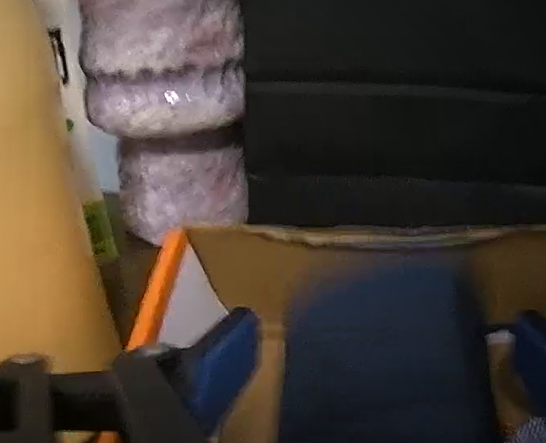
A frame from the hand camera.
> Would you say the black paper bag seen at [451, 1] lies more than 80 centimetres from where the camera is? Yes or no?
No
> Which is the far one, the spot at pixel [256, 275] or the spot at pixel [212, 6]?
The spot at pixel [212, 6]
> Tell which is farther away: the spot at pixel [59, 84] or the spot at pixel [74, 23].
The spot at pixel [74, 23]
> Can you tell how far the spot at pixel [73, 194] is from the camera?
28.0 centimetres
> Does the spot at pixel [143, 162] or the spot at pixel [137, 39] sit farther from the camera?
The spot at pixel [143, 162]
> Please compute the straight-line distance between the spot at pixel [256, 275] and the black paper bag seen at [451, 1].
19.7 centimetres
